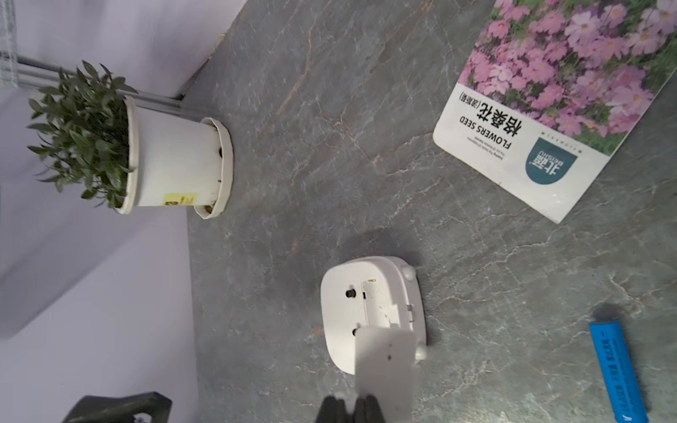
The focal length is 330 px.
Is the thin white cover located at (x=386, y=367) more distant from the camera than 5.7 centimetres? yep
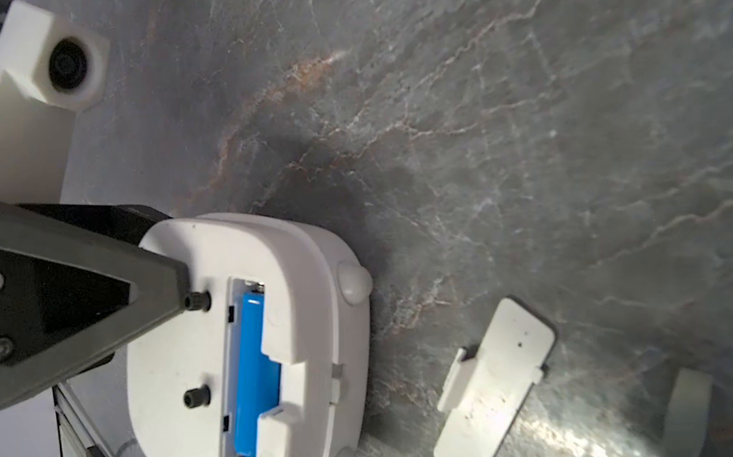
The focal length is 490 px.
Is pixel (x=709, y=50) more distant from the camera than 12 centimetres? nope
